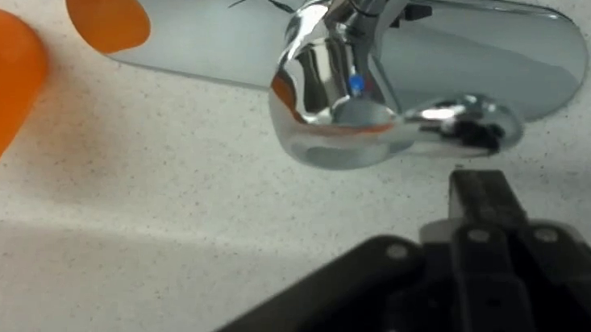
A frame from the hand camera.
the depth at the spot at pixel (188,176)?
~34.7 centimeters
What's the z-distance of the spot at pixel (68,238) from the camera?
~36.3 centimeters
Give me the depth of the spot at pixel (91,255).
~35.2 centimeters
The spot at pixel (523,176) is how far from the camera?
~32.4 centimeters
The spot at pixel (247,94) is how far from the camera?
~31.7 centimeters
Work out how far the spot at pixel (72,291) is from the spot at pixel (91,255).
~3.0 centimeters
